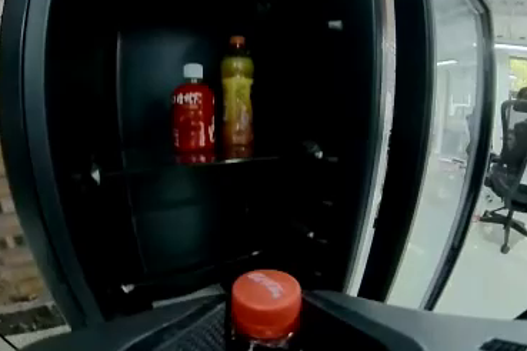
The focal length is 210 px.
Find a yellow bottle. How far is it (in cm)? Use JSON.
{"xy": [237, 99], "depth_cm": 38.6}
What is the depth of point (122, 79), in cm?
35.1
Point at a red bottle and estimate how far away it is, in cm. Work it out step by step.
Pixel: (194, 116)
Endpoints: (173, 107), (213, 107)
Span in pixels = 213 − 173 = 40 px
Physical span ≈ 6.2 cm
Depth = focal length × physical span ÷ span in pixels = 210 × 6.2 ÷ 40 = 32.5 cm
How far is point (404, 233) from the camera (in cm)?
24.3
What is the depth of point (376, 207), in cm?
28.5
